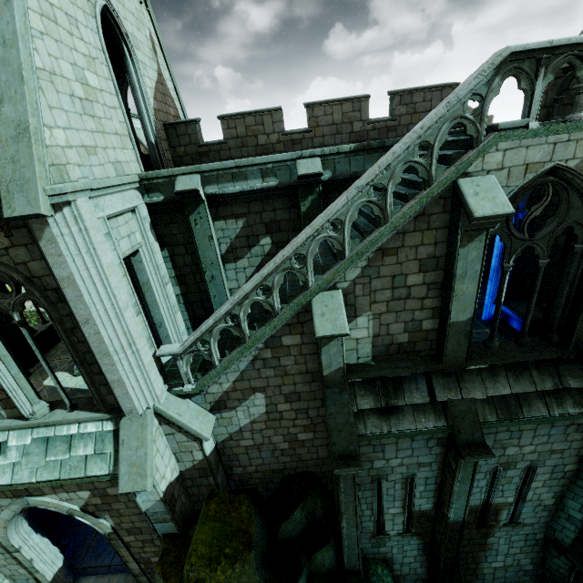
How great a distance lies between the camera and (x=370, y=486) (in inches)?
342

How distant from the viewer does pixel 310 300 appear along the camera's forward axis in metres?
6.99

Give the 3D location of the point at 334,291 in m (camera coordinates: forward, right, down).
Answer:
(7.01, 1.04, -0.01)

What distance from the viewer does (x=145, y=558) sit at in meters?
9.45

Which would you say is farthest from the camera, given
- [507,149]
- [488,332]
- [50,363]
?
[50,363]

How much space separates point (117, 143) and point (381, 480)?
39.4 ft

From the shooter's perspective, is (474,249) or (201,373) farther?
(201,373)

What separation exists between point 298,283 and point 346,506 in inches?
252

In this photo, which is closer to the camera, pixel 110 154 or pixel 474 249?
pixel 474 249

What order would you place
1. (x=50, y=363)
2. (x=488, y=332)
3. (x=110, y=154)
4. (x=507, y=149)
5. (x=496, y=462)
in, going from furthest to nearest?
(x=50, y=363) > (x=488, y=332) > (x=496, y=462) > (x=110, y=154) > (x=507, y=149)

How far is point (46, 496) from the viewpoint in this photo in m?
8.00

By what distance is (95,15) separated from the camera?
24.2ft

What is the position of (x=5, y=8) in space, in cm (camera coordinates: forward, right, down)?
(483, -473, -468)

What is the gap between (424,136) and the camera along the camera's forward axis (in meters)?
5.57

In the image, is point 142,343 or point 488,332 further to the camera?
point 488,332

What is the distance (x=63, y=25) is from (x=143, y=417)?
29.4 ft

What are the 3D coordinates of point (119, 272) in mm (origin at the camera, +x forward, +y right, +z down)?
(6785, -3997, -435)

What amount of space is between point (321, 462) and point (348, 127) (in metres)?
12.0

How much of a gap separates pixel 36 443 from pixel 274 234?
8.45 m

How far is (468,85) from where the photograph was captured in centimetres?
515

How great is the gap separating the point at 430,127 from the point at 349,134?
6.23m

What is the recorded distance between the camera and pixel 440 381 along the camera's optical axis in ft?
25.0

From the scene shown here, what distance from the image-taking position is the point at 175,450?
8297 millimetres
